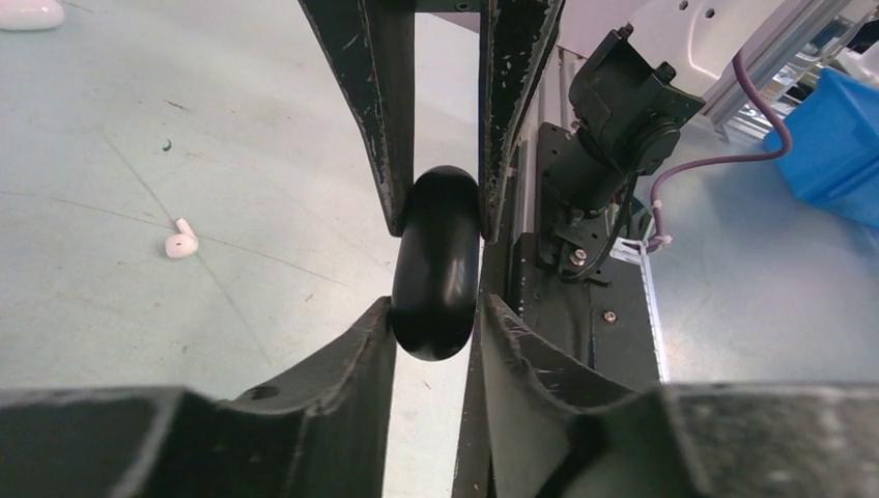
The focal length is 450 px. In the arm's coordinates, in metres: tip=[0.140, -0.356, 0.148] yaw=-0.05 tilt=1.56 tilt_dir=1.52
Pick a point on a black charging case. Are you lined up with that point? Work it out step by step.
Black charging case: at (437, 264)
Where the gripper would land if lowered straight down: (435, 302)
Error right in the image ≈ -0.007 m
Error up in the image ≈ -0.004 m
Image right, in the arm's axes = (cos(yaw), sin(yaw)) = (cos(-0.05), sin(-0.05)) = (0.999, -0.050)
Image up, in the arm's axes = (-sin(yaw), cos(yaw)) = (0.050, 0.999)
Move = error right × image right + error up × image up = -0.007 × (0.999, -0.050) + (-0.004) × (0.050, 0.999) = (-0.007, -0.004) m
Goal = tip + move = (0.140, -0.356) + (-0.007, -0.004) = (0.133, -0.360) m
Length of the move = √((-0.007)² + (-0.004)²) = 0.008 m
Lined up (within 0.02 m)? 0.008 < 0.02, so yes
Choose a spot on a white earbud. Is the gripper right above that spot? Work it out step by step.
White earbud: at (180, 243)
Where the gripper would land if lowered straight down: (435, 302)
Error right in the image ≈ -0.128 m
Error up in the image ≈ 0.098 m
Image right, in the arm's axes = (cos(yaw), sin(yaw)) = (cos(-0.05), sin(-0.05)) = (0.999, -0.050)
Image up, in the arm's axes = (-sin(yaw), cos(yaw)) = (0.050, 0.999)
Move = error right × image right + error up × image up = -0.128 × (0.999, -0.050) + 0.098 × (0.050, 0.999) = (-0.123, 0.104) m
Goal = tip + move = (0.140, -0.356) + (-0.123, 0.104) = (0.017, -0.252) m
Length of the move = √((-0.123)² + 0.104²) = 0.161 m
Lined up (within 0.02 m)? 0.161 ≥ 0.02, so no
